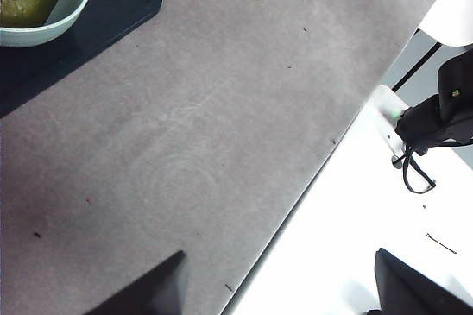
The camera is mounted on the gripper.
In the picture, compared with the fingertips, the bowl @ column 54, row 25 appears higher.
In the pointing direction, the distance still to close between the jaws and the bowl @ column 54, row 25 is 21.5 cm.
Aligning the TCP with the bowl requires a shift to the left.
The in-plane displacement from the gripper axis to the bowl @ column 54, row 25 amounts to 17.5 cm to the left and 6.7 cm up.
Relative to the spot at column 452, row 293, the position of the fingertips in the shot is higher.
